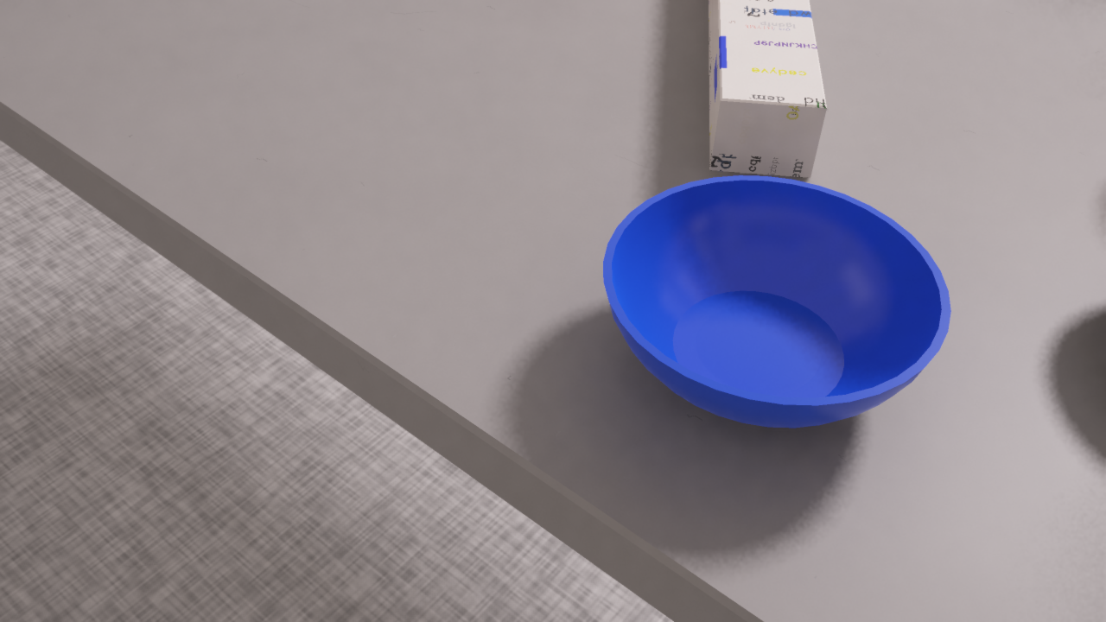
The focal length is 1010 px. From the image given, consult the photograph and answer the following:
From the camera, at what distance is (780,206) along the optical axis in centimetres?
38.4

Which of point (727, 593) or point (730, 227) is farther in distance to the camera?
point (730, 227)

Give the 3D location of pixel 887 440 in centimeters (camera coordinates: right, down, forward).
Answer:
(11.3, 4.4, 33.9)

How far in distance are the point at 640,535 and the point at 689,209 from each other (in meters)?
0.131

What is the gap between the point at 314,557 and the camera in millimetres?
1189

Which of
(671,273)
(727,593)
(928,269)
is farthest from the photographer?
(671,273)

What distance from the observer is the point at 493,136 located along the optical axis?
46.8 cm

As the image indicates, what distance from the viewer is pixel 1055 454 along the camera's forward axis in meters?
0.336

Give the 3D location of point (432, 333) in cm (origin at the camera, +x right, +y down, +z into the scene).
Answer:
(-4.5, 0.8, 37.3)

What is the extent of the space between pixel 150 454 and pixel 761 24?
3.533 ft

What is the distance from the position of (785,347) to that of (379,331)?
0.149 meters

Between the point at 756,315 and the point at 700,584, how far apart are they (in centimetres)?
11.6

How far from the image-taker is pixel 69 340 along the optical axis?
1442 millimetres

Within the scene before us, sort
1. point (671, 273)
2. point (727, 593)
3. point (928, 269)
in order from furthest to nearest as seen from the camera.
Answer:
1. point (671, 273)
2. point (928, 269)
3. point (727, 593)

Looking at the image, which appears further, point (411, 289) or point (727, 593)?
point (411, 289)

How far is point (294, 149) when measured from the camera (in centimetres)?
45.7

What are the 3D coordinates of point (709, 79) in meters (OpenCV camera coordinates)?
(0.078, -0.116, 0.502)

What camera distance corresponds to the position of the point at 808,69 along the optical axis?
1.455 feet

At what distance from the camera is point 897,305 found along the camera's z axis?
0.357 metres

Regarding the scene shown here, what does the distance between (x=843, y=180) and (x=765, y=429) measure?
0.155 meters

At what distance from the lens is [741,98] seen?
16.75 inches

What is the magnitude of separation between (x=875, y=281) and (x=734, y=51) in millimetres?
142
